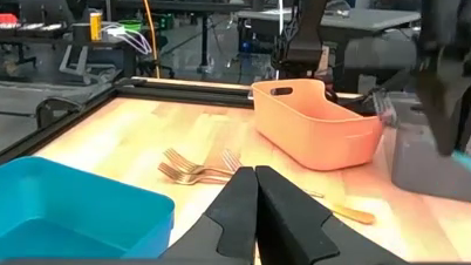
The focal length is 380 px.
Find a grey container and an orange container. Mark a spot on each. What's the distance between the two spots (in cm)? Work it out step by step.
Grey container: pixel (425, 174), depth ≈ 47.3 cm
Orange container: pixel (328, 136), depth ≈ 49.5 cm
Gap in the image plane ≈ 12.5 cm
Depth gap = 49.5 - 47.3 = 2.2 cm
Total distance = sqrt(gap in the image plane^2 + depth gap^2) = sqrt(12.5^2 + 2.2^2) = 12.7 cm
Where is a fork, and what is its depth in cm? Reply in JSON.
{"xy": [185, 179], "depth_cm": 48.3}
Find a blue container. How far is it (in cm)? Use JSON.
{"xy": [38, 210], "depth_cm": 39.4}
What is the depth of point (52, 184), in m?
0.382
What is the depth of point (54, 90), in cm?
350.4
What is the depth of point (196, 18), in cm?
372.4
